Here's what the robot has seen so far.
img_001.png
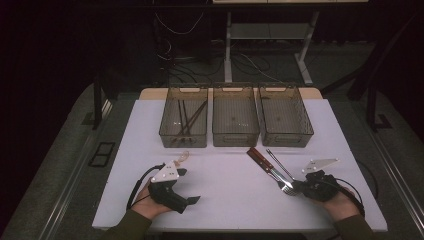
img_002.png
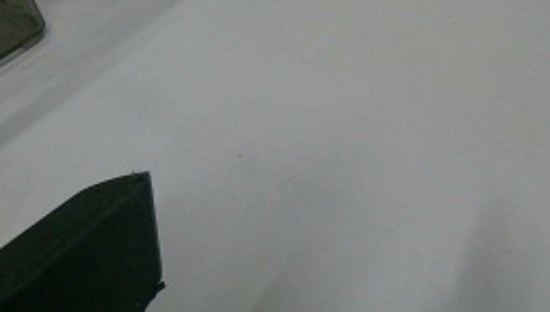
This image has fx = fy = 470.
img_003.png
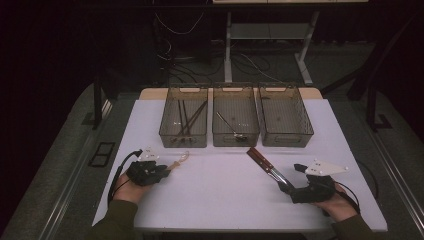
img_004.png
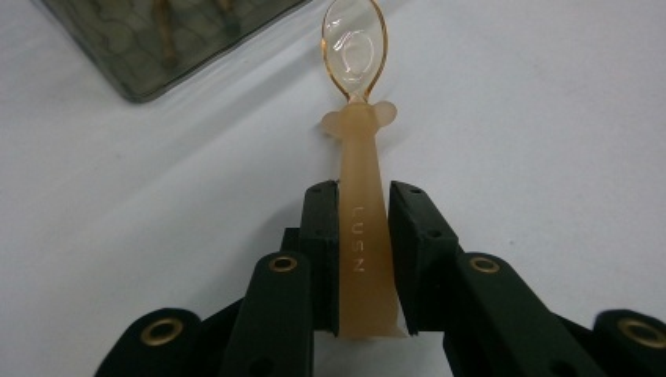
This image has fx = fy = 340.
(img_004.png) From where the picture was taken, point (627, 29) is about 159mm away.
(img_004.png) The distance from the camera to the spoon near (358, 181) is 94mm.
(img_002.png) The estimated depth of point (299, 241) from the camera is 140mm.
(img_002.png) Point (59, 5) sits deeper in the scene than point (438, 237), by 71mm.
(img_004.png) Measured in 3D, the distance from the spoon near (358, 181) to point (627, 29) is 164mm.
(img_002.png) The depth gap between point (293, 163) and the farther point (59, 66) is 30mm.
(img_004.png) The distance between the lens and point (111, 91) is 140mm.
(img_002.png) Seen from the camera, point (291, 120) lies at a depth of 169mm.
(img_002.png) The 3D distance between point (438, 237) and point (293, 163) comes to 52mm.
